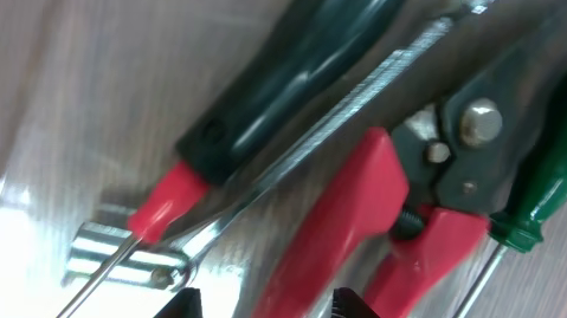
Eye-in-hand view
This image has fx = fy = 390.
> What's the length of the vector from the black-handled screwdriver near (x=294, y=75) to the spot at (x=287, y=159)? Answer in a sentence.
The real-world distance between the black-handled screwdriver near (x=294, y=75) and the spot at (x=287, y=159) is approximately 2.9 cm.
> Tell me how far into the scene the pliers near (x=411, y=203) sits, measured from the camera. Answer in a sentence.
Judging by eye, the pliers near (x=411, y=203) are 10.9 cm from the camera.
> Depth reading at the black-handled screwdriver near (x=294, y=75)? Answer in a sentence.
Measured from the camera, the black-handled screwdriver near (x=294, y=75) is 9.5 cm away.
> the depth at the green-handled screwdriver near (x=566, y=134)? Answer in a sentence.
Seen from the camera, the green-handled screwdriver near (x=566, y=134) lies at a depth of 11.3 cm.
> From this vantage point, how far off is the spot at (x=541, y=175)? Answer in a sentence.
The distance from the camera to the spot at (x=541, y=175) is 11.5 cm.
